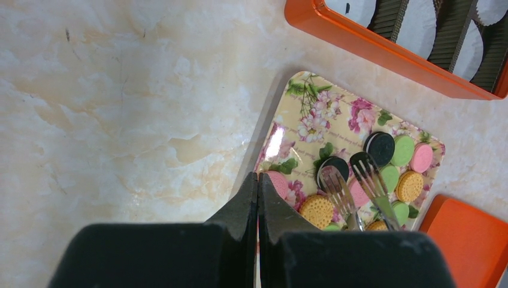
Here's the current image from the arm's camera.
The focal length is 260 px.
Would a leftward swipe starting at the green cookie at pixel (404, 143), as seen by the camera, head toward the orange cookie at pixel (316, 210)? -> Yes.
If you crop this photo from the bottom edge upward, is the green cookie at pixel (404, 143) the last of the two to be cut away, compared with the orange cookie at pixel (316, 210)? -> Yes.
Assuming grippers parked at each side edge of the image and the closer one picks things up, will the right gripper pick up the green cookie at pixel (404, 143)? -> Yes.
